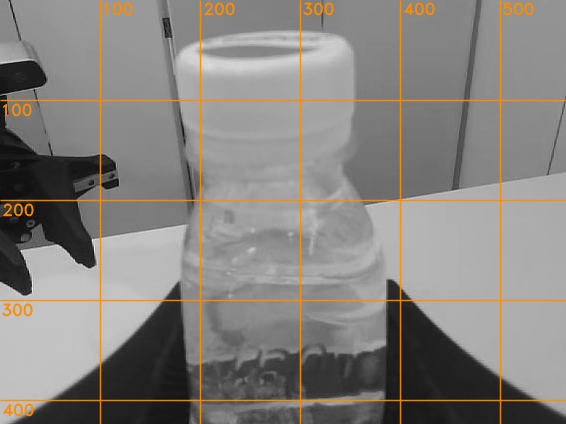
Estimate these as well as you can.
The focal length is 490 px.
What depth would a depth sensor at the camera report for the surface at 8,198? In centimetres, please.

33.1 centimeters from the camera.

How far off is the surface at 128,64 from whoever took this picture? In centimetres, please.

Its depth is about 118.0 centimeters.

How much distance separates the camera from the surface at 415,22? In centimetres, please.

Somewhere near 127.0 centimeters.

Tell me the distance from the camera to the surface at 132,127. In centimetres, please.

Somewhere near 125.4 centimeters.

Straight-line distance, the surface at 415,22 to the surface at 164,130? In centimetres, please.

Somewhere around 72.0 centimeters.

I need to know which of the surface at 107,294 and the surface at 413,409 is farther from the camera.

The surface at 107,294, by depth.

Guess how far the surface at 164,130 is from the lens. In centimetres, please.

Close to 127.8 centimeters.

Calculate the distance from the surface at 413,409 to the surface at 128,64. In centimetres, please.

The distance is about 123.1 centimeters.

